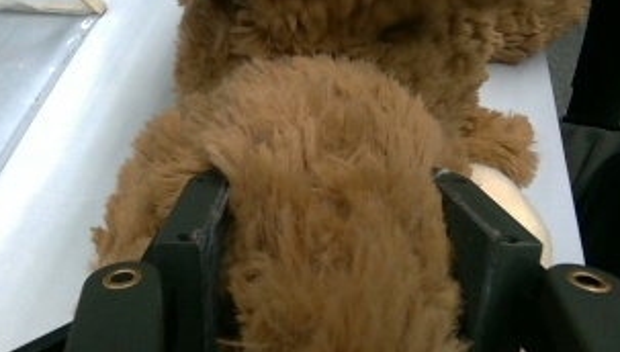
<question>Estimate how far from the lens the spot at (561, 217) is. Round it.</question>
<answer>Approx. 8 inches.</answer>
<question>From the camera's point of view, is the spot at (93, 138) more than 5 inches away? (yes/no)</question>
<answer>Yes.</answer>
<question>I need to know which is nearer the camera, the brown teddy bear at (334, 101) or the spot at (344, 271).</question>
<answer>The spot at (344, 271).</answer>
<question>Compute the depth of the spot at (238, 95) in camera coordinates. Round it.</question>
<answer>Approx. 5 inches.</answer>
<question>does the spot at (29, 295) sit further than 12 inches away from the lens
(yes/no)</question>
<answer>No.</answer>
